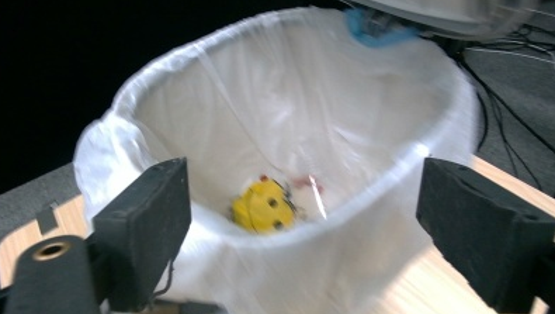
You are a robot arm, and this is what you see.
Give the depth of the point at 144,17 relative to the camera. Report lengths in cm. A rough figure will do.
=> Roughly 103 cm from the viewpoint.
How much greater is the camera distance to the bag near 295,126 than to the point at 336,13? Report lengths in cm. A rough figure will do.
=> The bag near 295,126 is farther by 10 cm.
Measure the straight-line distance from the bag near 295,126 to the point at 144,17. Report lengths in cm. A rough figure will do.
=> My estimate is 94 cm.
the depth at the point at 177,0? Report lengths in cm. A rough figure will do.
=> I'd estimate 106 cm.
